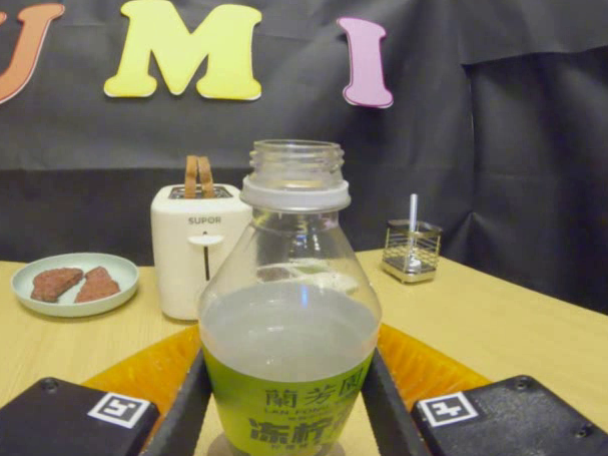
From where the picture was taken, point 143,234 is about 529 millimeters away.
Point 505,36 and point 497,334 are 1002 millimeters apart.
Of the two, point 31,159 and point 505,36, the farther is point 505,36.
